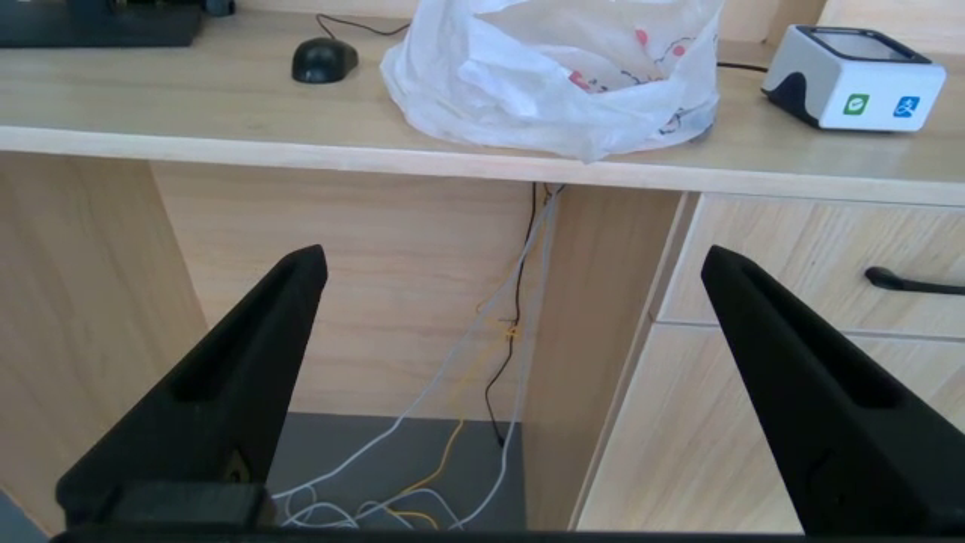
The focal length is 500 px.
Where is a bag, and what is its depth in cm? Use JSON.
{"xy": [504, 67], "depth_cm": 28.5}
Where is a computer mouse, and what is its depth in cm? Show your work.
Position in the image: (326, 58)
Endpoints: (293, 61), (358, 61)
Size in pixels = 358 − 293 = 65 px
Physical size ≈ 6.7 cm
Depth = focal length × physical size ÷ size in pixels = 500 × 6.7 ÷ 65 = 51.5 cm
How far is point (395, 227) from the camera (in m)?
0.953
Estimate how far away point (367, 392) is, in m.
1.266
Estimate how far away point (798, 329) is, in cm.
10.4
